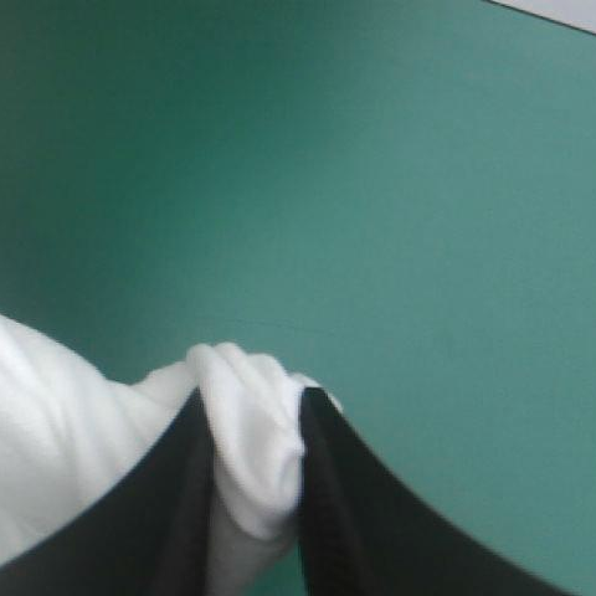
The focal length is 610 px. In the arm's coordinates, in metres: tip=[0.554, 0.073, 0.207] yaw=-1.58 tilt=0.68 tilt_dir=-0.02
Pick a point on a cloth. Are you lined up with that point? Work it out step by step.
Cloth: at (49, 446)
Going straight down, the gripper lands at: (260, 430)
Offset right in the picture: about -0.051 m
Offset up in the picture: about -0.002 m
Picture right, in the arm's axes = (cos(yaw), sin(yaw)) = (cos(-1.58), sin(-1.58)) = (-0.009, -1.000)
Picture up, in the arm's axes = (-sin(yaw), cos(yaw)) = (1.000, -0.009)
Move = offset right * picture right + offset up * picture up = -0.051 * (-0.009, -1.000) + (-0.002) * (1.000, -0.009) = (-0.002, 0.051) m
Target = tip + move = (0.554, 0.073) + (-0.002, 0.051) = (0.552, 0.124) m
Distance to move = sqrt((-0.002)^2 + 0.051^2) = 0.051 m
Lined up (within 0.02 m)? 0.051 >= 0.02, so no
